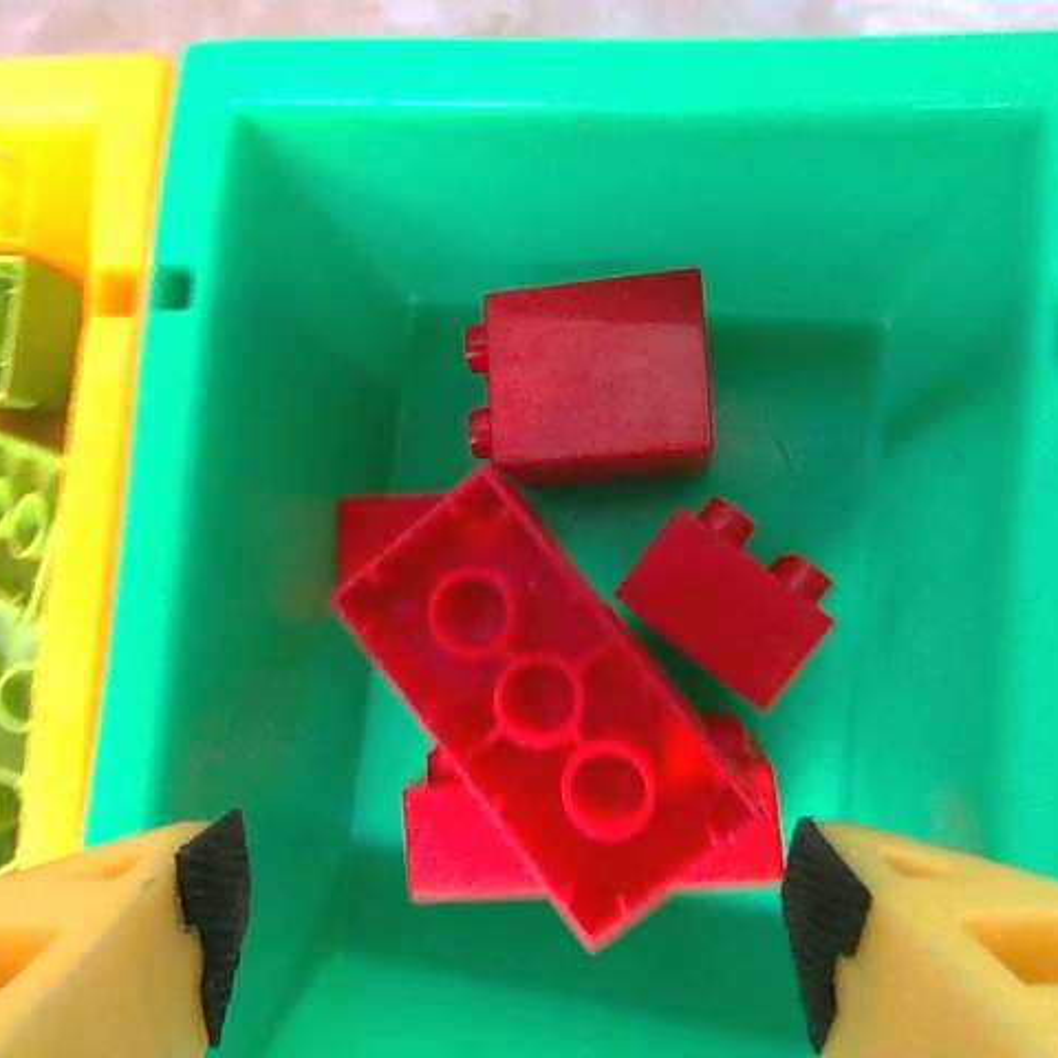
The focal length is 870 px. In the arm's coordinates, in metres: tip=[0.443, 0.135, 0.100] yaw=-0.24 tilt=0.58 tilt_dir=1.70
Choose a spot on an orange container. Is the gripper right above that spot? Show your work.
Orange container: pixel (14, 155)
Spot straight below the gripper: (565, 801)
Error right in the picture ≈ -0.085 m
Error up in the picture ≈ 0.101 m
Picture right, in the arm's axes = (cos(yaw), sin(yaw)) = (cos(-0.24), sin(-0.24)) = (0.971, -0.238)
Picture up, in the arm's axes = (-sin(yaw), cos(yaw)) = (0.238, 0.971)
Move = error right · picture right + error up · picture up = -0.085 · (0.971, -0.238) + 0.101 · (0.238, 0.971) = (-0.058, 0.118) m
New position = tip + move = (0.443, 0.135) + (-0.058, 0.118) = (0.385, 0.253) m
Distance to move = √((-0.058)² + 0.118²) = 0.131 m
Lined up (within 0.02 m)? 0.131 ≥ 0.02, so no
